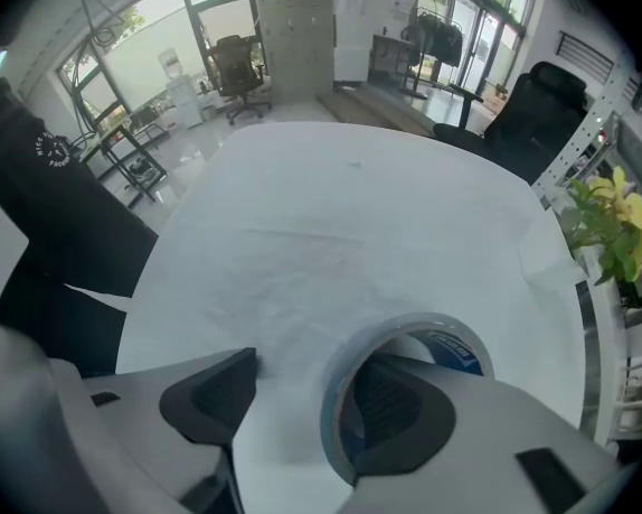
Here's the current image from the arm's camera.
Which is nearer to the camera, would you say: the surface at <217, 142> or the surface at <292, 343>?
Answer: The surface at <292, 343>
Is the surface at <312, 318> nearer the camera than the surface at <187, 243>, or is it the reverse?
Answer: The surface at <312, 318>
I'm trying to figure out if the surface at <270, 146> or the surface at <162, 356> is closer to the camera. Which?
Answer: The surface at <162, 356>
